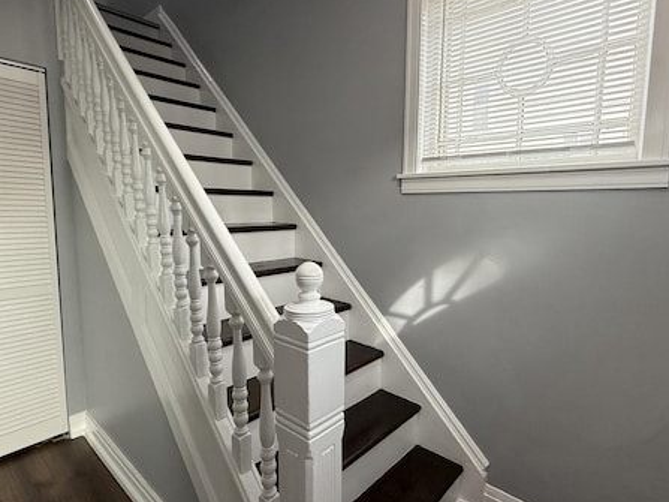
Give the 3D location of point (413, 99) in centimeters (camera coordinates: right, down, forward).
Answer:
(34, -64, 161)

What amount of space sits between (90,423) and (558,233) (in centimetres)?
253

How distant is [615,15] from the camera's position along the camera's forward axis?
115 centimetres

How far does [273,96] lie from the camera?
2253 mm

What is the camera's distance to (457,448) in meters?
1.57

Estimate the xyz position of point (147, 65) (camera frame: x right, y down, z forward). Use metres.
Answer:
(-1.23, -1.23, 2.64)

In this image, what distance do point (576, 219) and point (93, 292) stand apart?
2.15 meters

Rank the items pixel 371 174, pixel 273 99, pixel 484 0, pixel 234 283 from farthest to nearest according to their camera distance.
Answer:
pixel 273 99
pixel 371 174
pixel 484 0
pixel 234 283

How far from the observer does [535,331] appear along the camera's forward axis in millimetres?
1366

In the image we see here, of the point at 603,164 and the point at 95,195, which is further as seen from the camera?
the point at 95,195

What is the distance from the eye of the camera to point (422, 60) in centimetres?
159

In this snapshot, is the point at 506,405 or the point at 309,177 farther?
the point at 309,177

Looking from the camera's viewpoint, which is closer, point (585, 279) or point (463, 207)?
point (585, 279)

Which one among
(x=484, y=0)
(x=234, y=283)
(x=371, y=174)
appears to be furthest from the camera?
(x=371, y=174)

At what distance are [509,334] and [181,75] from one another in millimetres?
2733

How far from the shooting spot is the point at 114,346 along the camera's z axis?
1.80 meters

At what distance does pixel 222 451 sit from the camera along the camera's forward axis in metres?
1.15

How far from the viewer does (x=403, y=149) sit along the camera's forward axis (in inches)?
65.9

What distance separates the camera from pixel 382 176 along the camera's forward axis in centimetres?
177

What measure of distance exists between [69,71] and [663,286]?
8.71 ft

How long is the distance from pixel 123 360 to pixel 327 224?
111 cm

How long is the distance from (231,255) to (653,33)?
1384mm

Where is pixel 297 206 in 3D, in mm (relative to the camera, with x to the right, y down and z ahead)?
(-197, -248, 2139)
